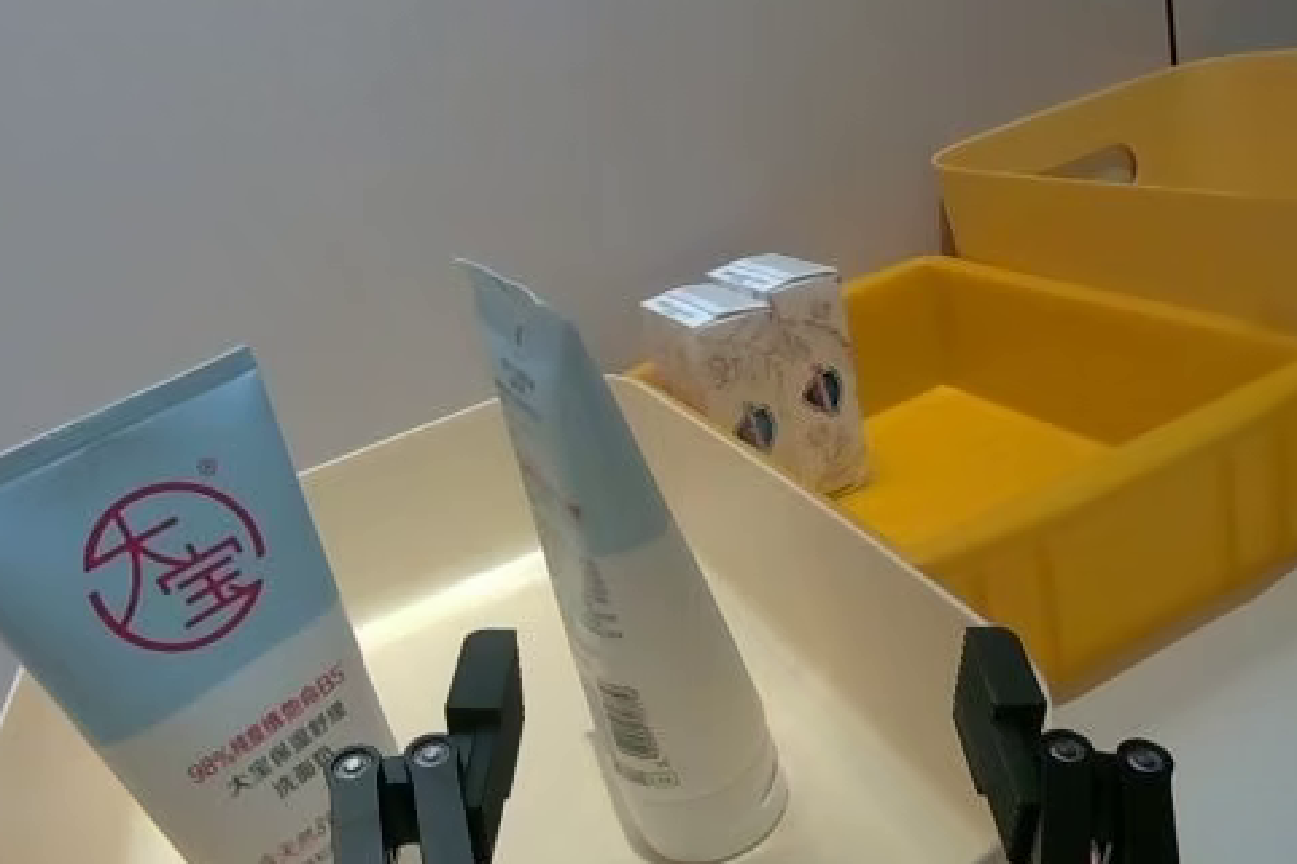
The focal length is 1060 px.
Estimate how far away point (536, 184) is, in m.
0.46
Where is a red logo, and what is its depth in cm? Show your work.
Position in the image: (173, 553)
Endpoints: (174, 483), (174, 650)
Size in the image = 650 − 483 = 167 px
Real size ≈ 3.8 cm
Distance from the camera = focal length × real size / size in the image = 1060 × 3.8 / 167 = 24.1 cm
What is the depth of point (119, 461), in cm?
23.2
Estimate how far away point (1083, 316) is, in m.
0.44
